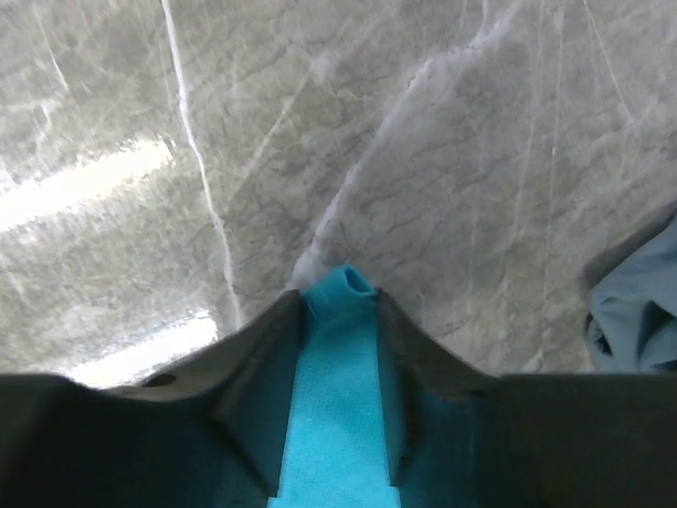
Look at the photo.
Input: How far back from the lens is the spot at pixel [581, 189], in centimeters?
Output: 16.0 centimeters
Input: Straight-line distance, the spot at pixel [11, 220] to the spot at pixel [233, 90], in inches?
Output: 3.0 inches
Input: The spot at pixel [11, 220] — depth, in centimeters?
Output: 13.0 centimeters
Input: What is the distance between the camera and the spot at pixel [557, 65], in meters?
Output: 0.144 meters
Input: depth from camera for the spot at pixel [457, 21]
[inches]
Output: 5.3 inches
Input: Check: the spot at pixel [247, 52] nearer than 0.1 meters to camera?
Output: No
